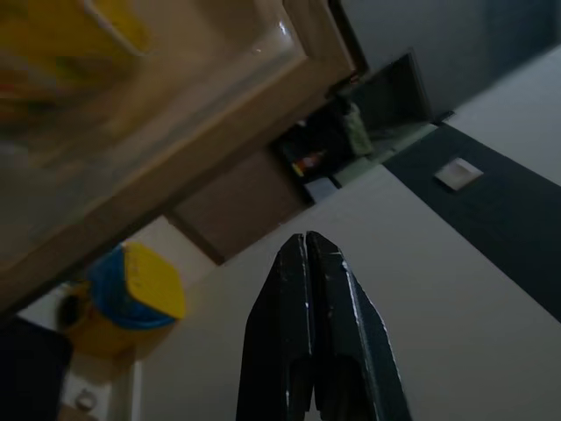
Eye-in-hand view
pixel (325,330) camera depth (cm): 7.3
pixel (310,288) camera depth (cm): 8.3
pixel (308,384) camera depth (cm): 6.9
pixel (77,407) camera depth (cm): 85.8
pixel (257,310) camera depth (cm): 8.1
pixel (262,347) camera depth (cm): 7.2
